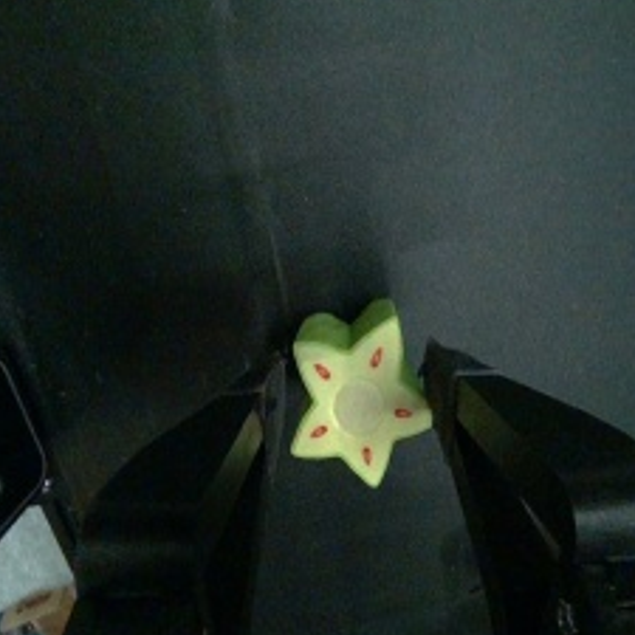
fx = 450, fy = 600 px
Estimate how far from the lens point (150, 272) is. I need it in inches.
5.8 in
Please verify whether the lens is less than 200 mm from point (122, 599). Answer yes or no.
Yes
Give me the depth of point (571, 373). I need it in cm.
16.6 cm
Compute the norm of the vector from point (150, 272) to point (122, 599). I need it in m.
0.093 m
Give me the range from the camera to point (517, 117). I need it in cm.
13.9 cm
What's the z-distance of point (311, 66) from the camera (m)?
0.134 m
